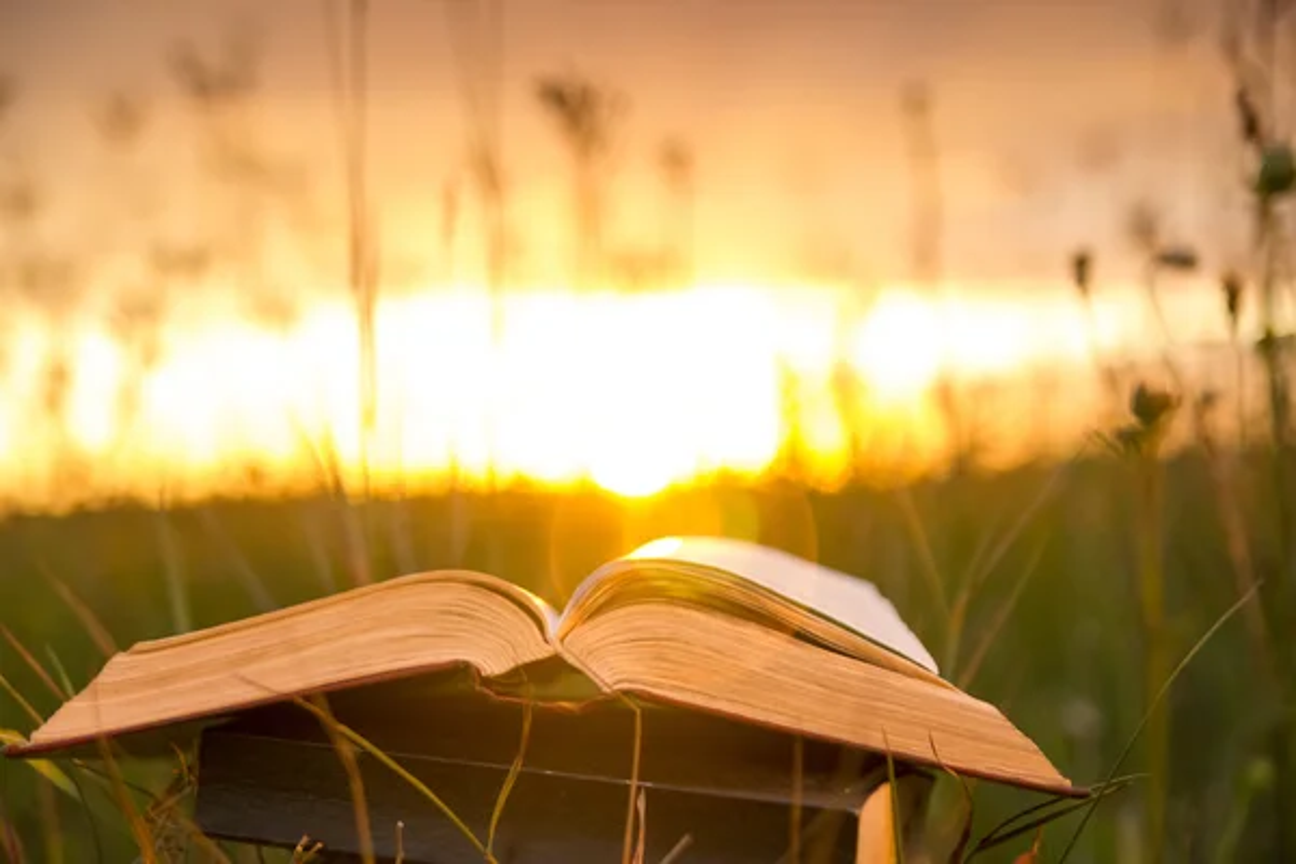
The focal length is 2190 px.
From this vantage point, how far off is the open book's left page @ (309, 653)?
A) 542 millimetres
B) 253 millimetres
A
